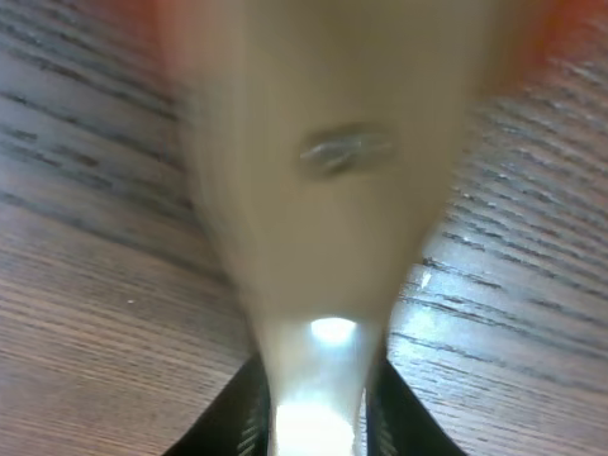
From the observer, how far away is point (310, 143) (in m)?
0.070

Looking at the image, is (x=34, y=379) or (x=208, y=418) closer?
(x=208, y=418)

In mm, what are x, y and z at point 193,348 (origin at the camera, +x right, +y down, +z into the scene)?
(-26, 28, 97)

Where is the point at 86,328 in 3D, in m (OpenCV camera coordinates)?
(-0.049, 0.023, 0.095)

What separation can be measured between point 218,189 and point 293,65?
2.6cm

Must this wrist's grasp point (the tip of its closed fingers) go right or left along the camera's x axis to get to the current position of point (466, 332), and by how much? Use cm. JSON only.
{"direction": "right", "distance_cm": 3.4}

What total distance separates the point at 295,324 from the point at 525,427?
0.071m

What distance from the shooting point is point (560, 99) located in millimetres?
65

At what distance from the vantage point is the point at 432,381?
3.91 inches

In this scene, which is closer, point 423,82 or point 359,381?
point 423,82

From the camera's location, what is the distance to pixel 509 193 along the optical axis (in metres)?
0.073

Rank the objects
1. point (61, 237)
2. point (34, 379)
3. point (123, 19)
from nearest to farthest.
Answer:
point (123, 19)
point (61, 237)
point (34, 379)

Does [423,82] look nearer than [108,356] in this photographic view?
Yes

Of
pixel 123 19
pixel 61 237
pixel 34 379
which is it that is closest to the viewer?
pixel 123 19

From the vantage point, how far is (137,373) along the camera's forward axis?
102 millimetres

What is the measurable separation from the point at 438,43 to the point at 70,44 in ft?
0.185

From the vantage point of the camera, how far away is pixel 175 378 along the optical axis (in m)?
0.102

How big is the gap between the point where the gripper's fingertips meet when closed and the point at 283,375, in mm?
9

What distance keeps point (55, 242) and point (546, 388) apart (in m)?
0.117

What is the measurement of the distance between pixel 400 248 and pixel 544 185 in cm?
2.8

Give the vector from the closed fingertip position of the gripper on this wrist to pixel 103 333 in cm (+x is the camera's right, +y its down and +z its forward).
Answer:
(-4.9, -1.0, 0.1)

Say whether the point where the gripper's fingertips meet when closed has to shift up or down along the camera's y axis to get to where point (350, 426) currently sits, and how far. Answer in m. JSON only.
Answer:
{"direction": "down", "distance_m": 0.018}

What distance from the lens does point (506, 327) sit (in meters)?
0.089

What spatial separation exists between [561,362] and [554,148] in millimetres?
55

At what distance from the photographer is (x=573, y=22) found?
5.9 centimetres

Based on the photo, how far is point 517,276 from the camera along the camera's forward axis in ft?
0.270

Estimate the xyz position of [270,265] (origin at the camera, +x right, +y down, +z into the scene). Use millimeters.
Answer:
(-7, 7, 83)
